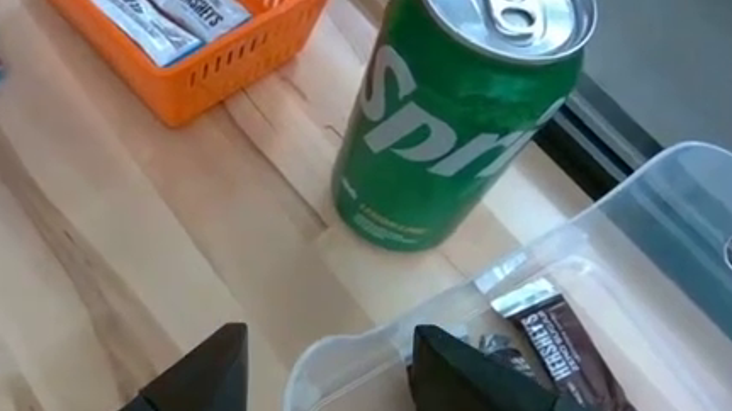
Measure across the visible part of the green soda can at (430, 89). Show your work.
Physical size: about 5.9 cm
Edges: (367, 68), (541, 126)
Apparent size = sqrt((541 - 367)^2 + (126 - 68)^2) = 183 px
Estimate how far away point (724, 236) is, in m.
0.215
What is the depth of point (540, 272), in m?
0.264
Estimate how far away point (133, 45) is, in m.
0.224
